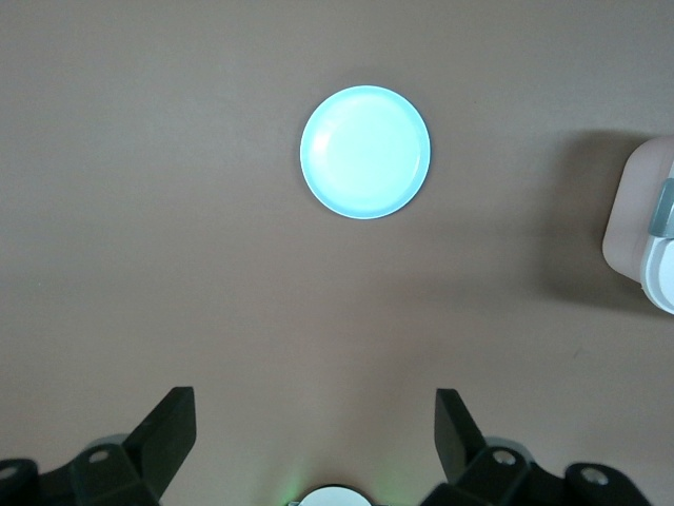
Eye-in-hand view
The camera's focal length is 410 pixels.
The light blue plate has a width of 0.185 m.
